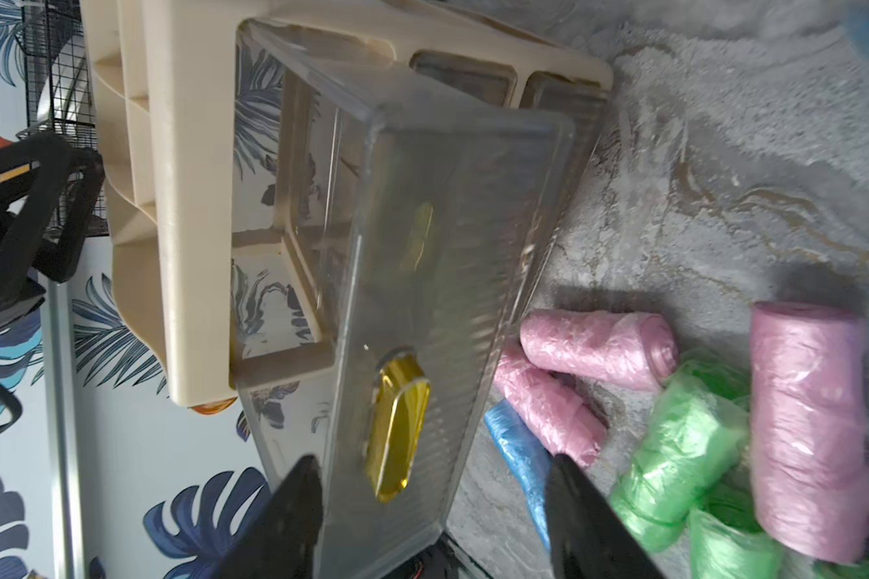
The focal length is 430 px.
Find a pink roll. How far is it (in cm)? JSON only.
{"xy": [608, 347], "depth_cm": 25.8}
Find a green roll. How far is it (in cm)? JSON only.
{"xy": [734, 552], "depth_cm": 20.9}
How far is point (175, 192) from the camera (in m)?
0.18
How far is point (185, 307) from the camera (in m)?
0.21
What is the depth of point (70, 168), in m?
0.25
